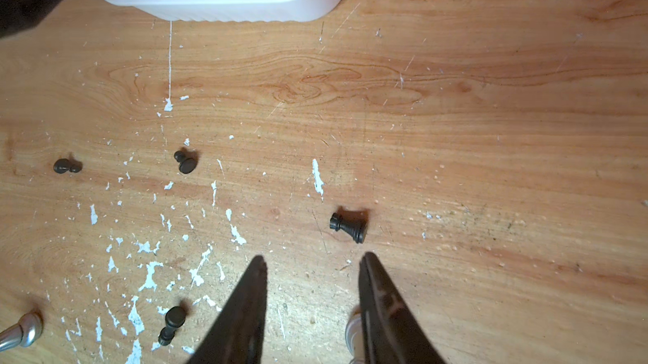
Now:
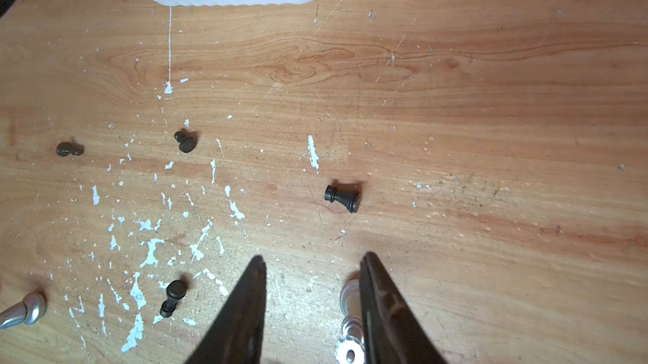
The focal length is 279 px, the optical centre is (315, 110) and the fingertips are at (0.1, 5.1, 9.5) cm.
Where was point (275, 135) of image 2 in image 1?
[278, 157]
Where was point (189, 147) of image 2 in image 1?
[190, 168]
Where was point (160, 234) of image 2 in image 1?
[159, 257]
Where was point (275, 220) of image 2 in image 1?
[278, 246]
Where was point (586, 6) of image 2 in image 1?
[607, 30]
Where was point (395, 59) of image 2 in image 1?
[403, 81]
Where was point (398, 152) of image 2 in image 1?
[407, 179]
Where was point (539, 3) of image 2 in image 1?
[557, 25]
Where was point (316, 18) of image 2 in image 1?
[321, 36]
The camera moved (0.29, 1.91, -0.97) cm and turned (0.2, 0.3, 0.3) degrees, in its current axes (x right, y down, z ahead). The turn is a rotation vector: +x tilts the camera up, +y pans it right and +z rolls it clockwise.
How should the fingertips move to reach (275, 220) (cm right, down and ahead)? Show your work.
Match in image 1: (278, 246)
Lens distortion: small
With the camera's turn undone = (278, 246) rotated by (-0.2, -0.3, -0.3) degrees = (277, 247)
Disparity in y = 247 − 220 = 27 px
Pixels from centre = 247 − 110 = 137 px
Depth = (focal length × move down − pixels from centre × move ahead) ÷ disparity = (279 × 1.91 − 137 × (-0.97)) ÷ 27 = (532.89 − (-132.89)) ÷ 27 = 665.78 ÷ 27 = 24.7 cm
Right of the camera ≈ -3.5 cm
Down from the camera ≈ 9.0 cm
Offset = (right, down, depth) − fingertips = (-3.5, 9.0, 24.7) − (0.1, 5.1, 9.5) = (-3.6, 3.9, 15.2) cm
Would the fingertips close on that exact spot? no
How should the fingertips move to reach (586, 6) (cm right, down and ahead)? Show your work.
Match in image 1: (607, 30)
Lens distortion: small, but non-square pixels can throw off triangulation
Estimated depth ≈ 20.8 cm
Right of the camera ≈ 20.3 cm
Down from the camera ≈ -7.2 cm
Offset = (right, down, depth) − fingertips = (20.3, -7.2, 20.8) − (0.1, 5.1, 9.5) = (20.2, -12.3, 11.3) cm
Would the fingertips close on that exact spot? no
